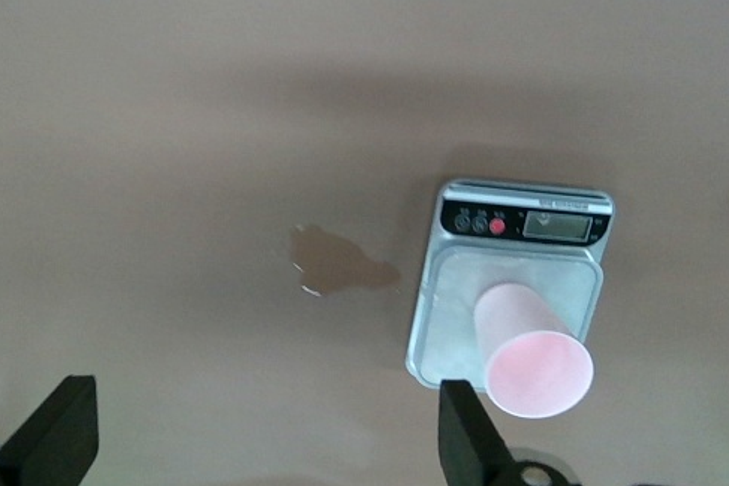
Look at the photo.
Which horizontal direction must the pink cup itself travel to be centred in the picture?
Left.
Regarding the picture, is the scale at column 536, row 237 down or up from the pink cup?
Up.
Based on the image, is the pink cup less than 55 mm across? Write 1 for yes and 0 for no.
0
